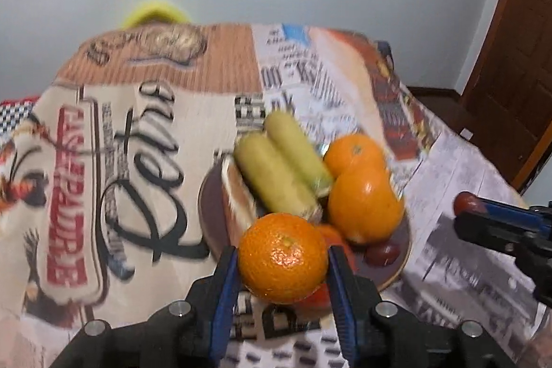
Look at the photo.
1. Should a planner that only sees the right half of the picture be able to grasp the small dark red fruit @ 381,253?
yes
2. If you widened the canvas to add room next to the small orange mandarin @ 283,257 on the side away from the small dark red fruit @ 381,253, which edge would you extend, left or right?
left
